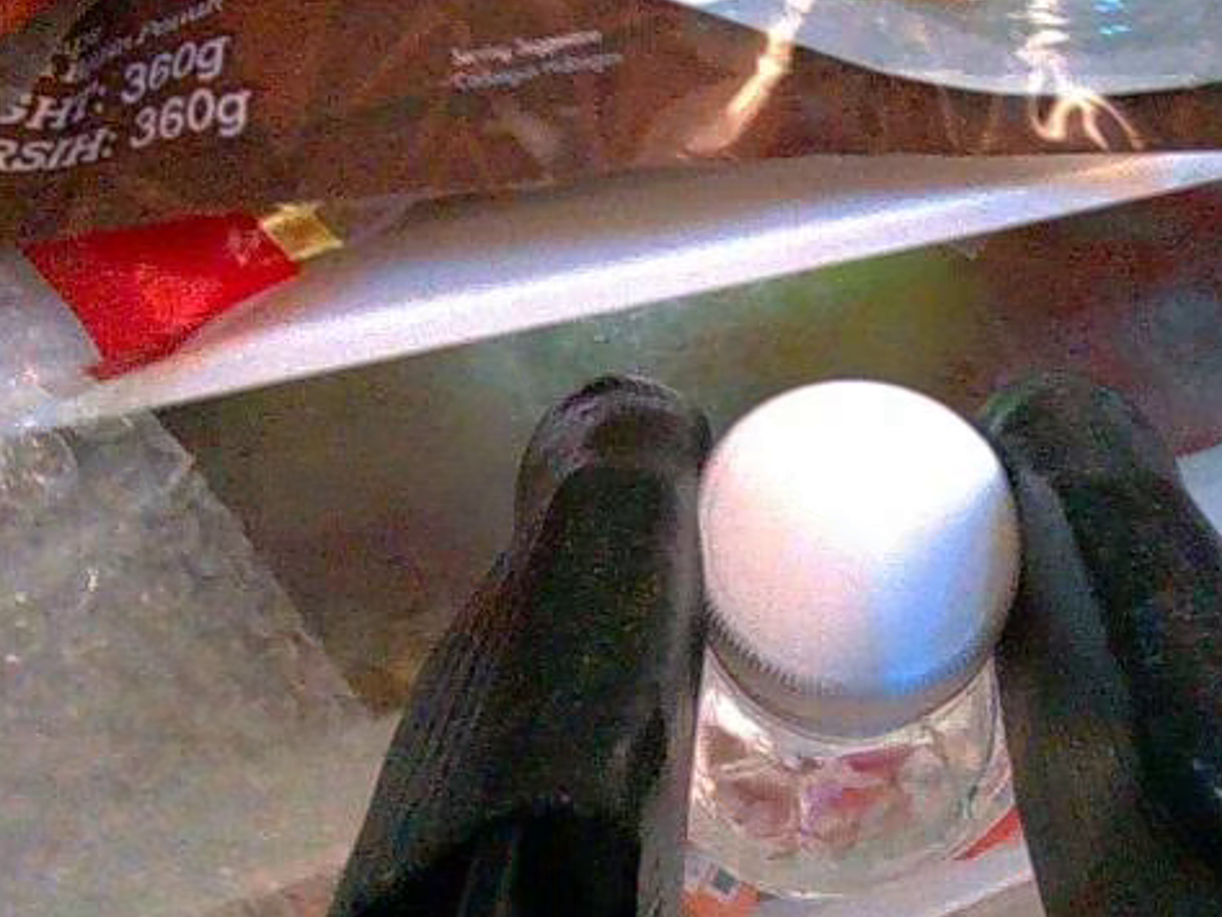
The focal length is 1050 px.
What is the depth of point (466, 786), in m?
0.057
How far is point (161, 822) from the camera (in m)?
0.164
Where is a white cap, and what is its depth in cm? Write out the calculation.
Position in the image: (859, 520)
Edge pixels: (843, 384), (879, 733)
Size in pixels = √((879 − 843)² + (733 − 384)²) = 351 px
Physical size ≈ 2.8 cm
Depth = focal length × physical size / size in pixels = 1050 × 2.8 / 351 = 8.4 cm
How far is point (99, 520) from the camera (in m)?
0.141
